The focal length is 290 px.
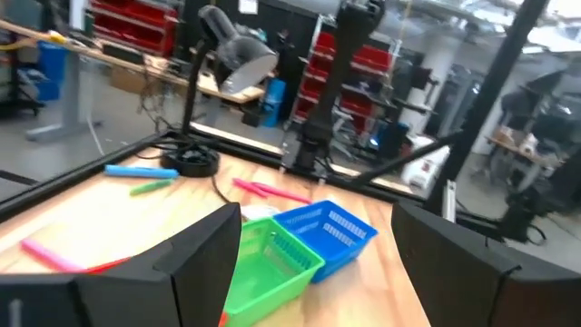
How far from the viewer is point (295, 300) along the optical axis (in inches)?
14.94

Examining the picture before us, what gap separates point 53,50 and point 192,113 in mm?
3139

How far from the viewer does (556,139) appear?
4.560 m

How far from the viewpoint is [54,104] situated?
2.963m

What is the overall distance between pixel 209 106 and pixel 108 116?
1106 mm

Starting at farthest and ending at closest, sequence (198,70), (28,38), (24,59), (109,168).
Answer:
(24,59) → (28,38) → (198,70) → (109,168)

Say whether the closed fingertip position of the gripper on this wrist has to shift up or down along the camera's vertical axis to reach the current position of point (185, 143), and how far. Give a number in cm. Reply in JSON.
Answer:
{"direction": "up", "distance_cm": 6.8}

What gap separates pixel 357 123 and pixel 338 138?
55.5 centimetres

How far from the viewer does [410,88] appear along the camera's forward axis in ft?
14.105

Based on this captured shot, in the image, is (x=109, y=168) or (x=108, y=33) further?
(x=108, y=33)

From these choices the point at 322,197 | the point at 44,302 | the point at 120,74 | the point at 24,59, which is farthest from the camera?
the point at 120,74

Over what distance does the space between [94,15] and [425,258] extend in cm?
593.5

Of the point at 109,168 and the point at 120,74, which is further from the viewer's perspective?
the point at 120,74

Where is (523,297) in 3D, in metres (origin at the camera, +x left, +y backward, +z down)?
(-0.043, -0.054, 0.025)

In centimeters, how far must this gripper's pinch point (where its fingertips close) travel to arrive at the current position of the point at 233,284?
30.7

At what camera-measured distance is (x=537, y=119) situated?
15.449ft

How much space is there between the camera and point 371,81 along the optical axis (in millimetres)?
4627

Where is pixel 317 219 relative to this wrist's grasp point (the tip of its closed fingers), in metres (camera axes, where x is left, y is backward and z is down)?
(-0.035, -0.432, 0.078)

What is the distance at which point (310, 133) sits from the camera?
731 mm

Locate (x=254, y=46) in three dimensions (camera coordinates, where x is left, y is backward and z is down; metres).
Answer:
(0.070, -0.538, -0.219)

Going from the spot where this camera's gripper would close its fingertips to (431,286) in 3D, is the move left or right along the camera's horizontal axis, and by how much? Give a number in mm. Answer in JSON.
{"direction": "right", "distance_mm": 29}

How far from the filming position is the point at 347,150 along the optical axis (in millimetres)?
4501

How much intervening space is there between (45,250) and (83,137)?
107.87 inches

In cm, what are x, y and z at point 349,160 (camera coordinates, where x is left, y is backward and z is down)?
(-82.5, -426.5, -8.6)

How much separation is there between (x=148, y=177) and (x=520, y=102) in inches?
235.00

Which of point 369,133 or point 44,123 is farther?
point 369,133

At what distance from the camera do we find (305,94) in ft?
15.909
